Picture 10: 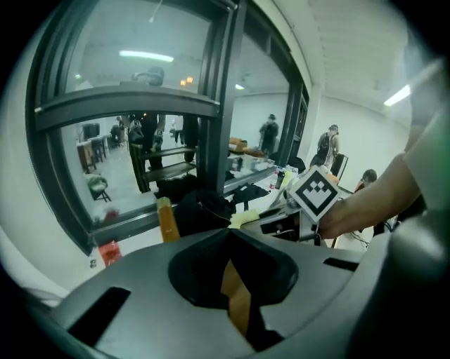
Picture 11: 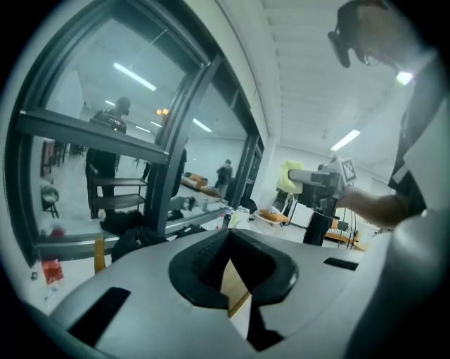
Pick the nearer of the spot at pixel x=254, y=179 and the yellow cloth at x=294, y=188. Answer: yellow cloth at x=294, y=188
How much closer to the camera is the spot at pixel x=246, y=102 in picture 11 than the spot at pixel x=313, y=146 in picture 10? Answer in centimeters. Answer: 88.6
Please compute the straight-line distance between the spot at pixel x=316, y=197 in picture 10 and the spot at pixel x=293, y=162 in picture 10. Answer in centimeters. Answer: 231.1
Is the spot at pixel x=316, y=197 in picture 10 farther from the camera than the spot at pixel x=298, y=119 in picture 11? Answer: no
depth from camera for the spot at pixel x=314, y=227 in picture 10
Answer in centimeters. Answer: 12.9
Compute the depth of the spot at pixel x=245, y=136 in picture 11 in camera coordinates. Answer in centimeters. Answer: 215.0
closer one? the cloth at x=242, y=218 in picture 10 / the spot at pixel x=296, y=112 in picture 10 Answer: cloth at x=242, y=218 in picture 10
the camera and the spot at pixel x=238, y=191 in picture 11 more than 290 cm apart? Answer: no
